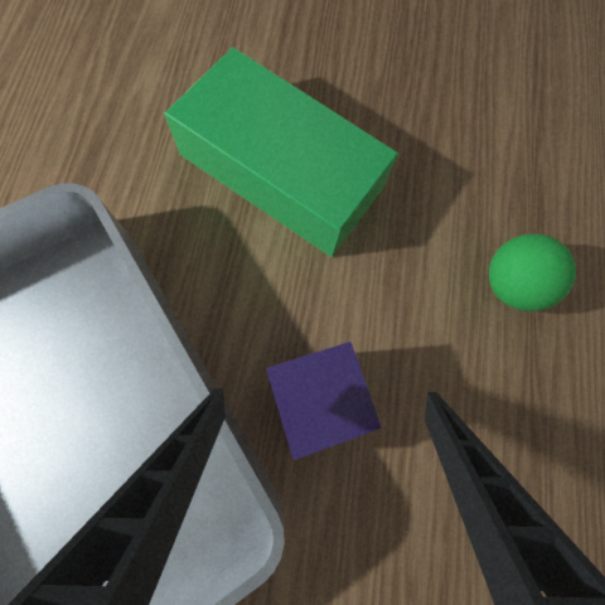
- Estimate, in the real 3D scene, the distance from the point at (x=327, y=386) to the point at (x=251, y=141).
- 13 centimeters.
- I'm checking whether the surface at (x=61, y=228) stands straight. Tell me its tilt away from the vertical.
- 0 degrees.
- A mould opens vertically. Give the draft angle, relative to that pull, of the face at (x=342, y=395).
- 90 degrees.
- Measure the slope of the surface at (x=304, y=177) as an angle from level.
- 0 degrees.
